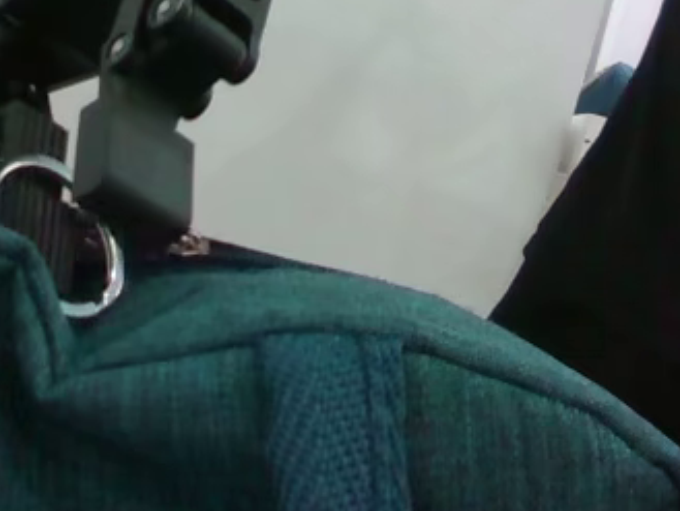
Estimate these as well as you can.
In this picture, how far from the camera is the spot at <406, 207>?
About 152.5 cm.
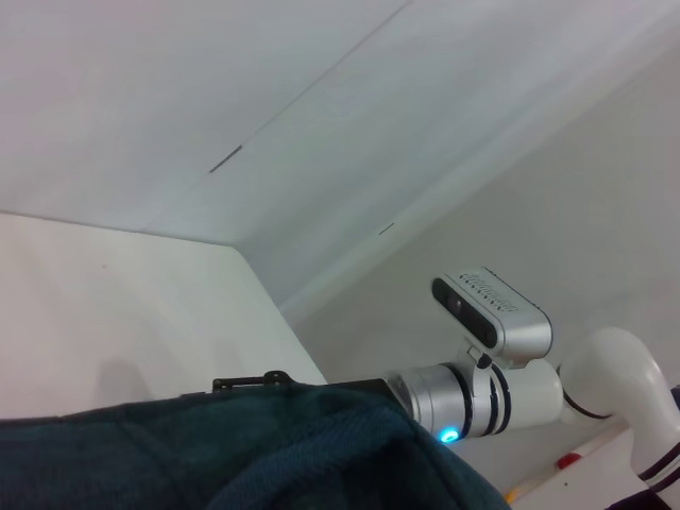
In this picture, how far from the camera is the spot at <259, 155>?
About 68.6 cm.
